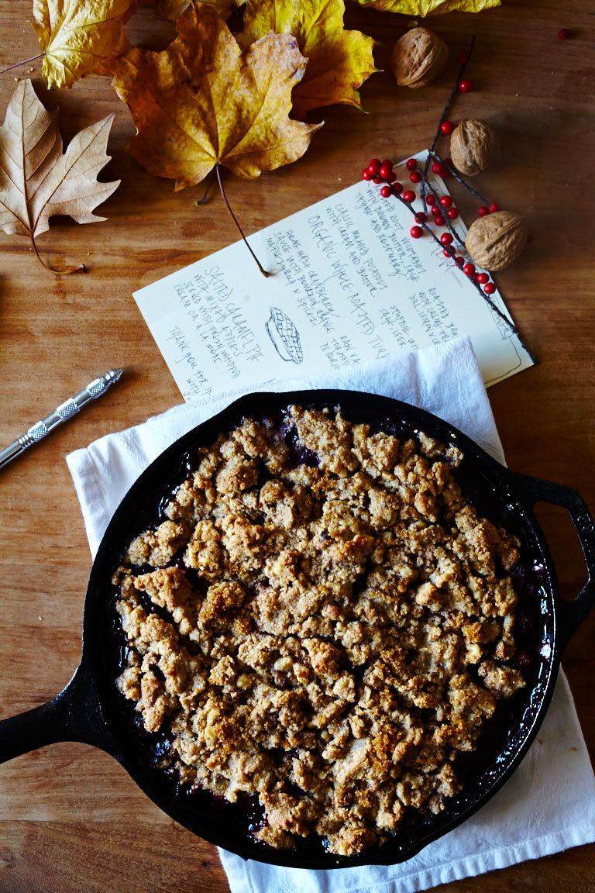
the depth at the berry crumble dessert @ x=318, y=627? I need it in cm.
About 49.7 cm
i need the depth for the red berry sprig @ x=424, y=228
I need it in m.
About 0.590 m
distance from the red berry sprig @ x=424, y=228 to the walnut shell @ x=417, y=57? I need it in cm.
About 9.7 cm
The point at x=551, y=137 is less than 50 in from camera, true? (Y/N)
Y
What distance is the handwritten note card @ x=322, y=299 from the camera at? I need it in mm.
About 588 mm
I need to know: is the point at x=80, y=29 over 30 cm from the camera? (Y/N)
Y
